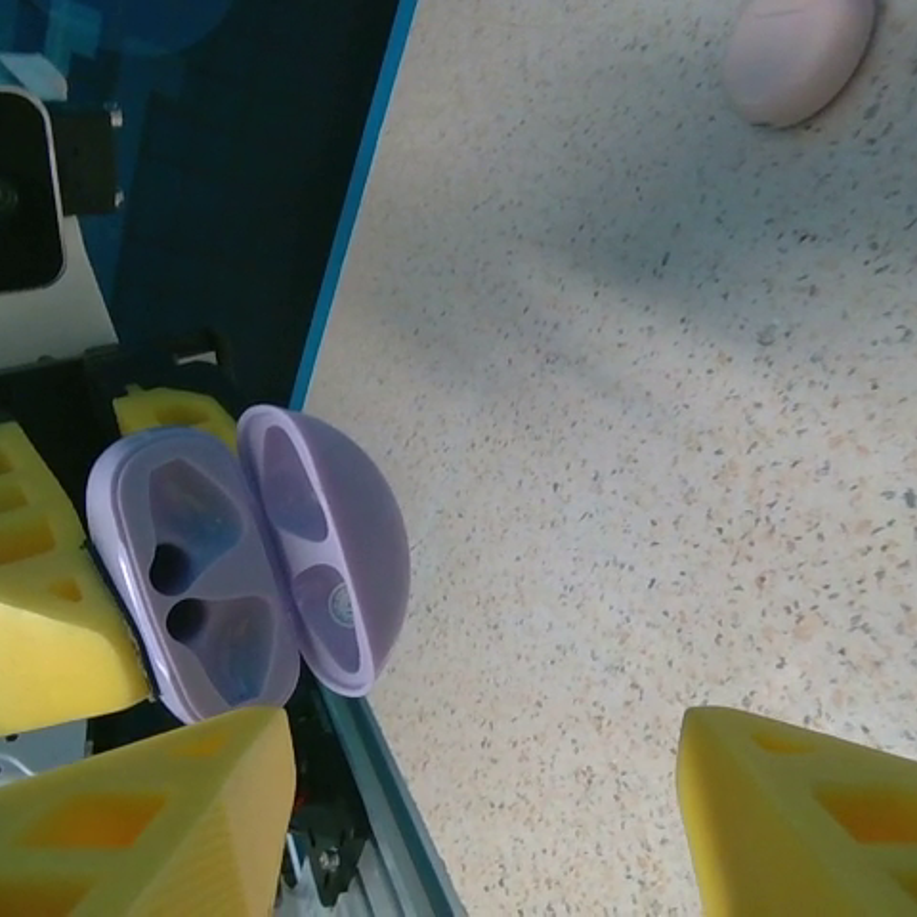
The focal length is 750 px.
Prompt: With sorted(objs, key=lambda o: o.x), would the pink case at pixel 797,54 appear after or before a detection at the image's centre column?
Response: after

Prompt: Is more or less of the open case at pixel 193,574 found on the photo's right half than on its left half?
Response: less

